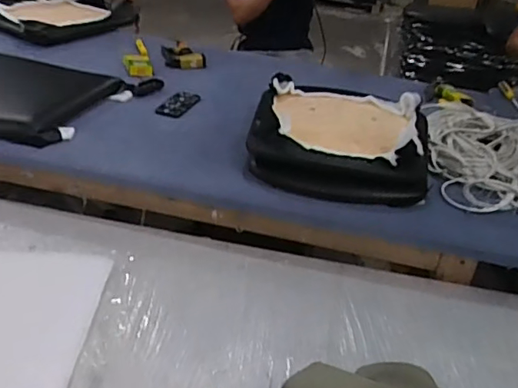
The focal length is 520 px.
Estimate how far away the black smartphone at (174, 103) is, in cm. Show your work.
Edges: (154, 112), (200, 97)
Real span across the line of sight ≈ 14.8 cm
Apparent span = √((200 − 154)² + (112 − 97)²) = 48 px
Depth = focal length × real span ÷ apparent span = 520 × 14.8 ÷ 48 = 160.3 cm
